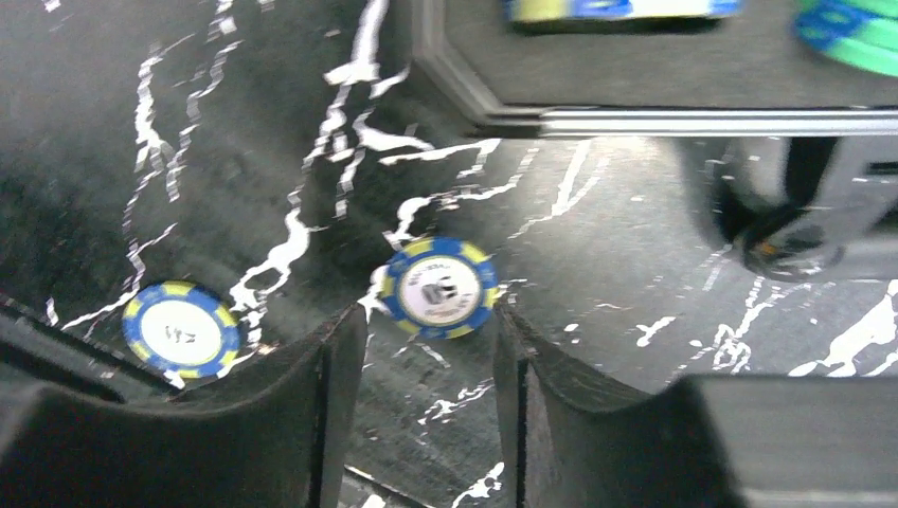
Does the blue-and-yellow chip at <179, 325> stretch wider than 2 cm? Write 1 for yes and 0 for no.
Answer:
1
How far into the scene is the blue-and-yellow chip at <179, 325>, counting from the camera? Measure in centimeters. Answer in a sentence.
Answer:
The blue-and-yellow chip at <179, 325> sits 16.5 cm from the camera.
